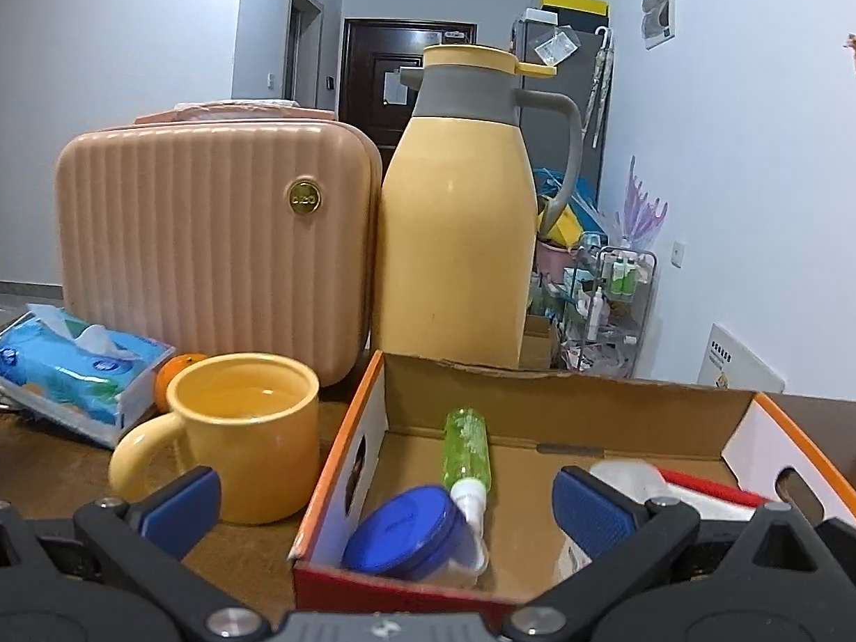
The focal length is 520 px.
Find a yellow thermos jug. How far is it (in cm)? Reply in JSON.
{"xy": [456, 228], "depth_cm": 39.3}
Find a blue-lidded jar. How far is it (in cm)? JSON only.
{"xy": [407, 532], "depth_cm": 24.9}
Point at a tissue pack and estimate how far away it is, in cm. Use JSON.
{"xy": [77, 377], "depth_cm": 33.5}
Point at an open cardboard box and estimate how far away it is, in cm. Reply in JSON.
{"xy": [572, 396], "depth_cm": 38.4}
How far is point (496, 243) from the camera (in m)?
0.402
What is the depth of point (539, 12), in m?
2.394
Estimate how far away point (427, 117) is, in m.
0.390
